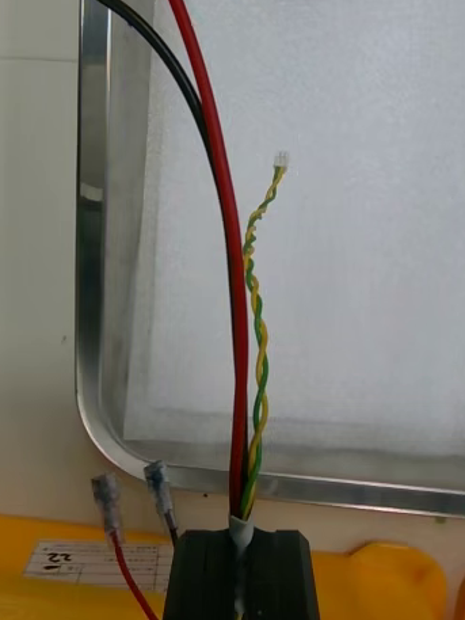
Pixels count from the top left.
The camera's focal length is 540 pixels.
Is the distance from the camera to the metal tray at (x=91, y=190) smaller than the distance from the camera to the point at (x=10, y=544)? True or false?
True

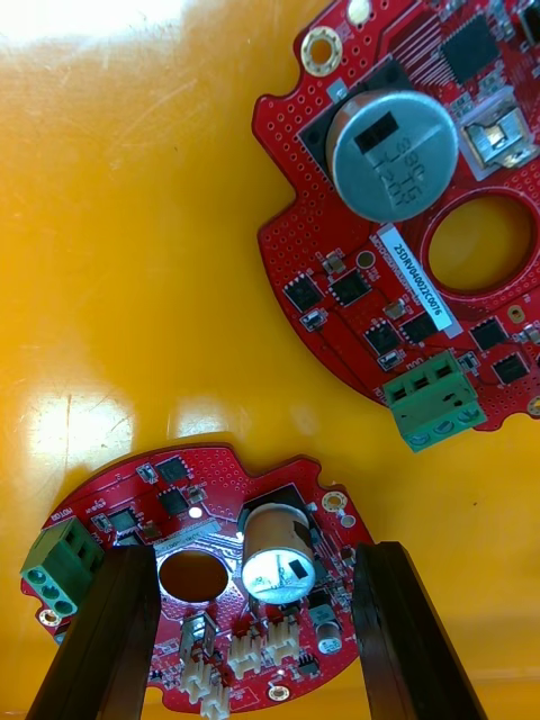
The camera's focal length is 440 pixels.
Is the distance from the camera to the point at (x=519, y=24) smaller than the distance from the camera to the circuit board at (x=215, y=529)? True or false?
True

